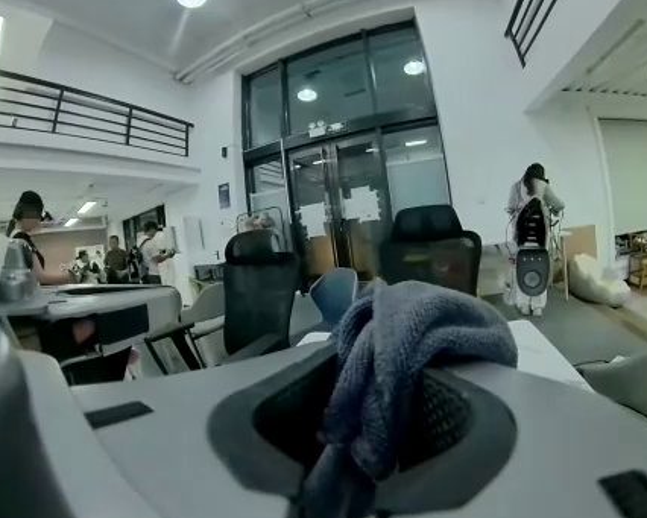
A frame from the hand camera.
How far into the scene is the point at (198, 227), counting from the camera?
Approximately 4.42 metres
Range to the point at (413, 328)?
Approximately 0.08 metres
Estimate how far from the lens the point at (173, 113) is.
Approximately 3.80 metres
